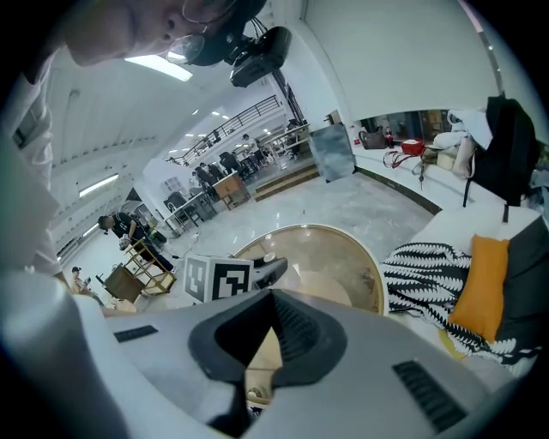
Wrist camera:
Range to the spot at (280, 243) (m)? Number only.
0.592
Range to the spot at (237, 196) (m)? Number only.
3.159
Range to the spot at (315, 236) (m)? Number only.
0.516
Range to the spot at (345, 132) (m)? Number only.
1.485
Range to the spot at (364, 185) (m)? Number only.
1.376
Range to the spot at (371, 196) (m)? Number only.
1.154
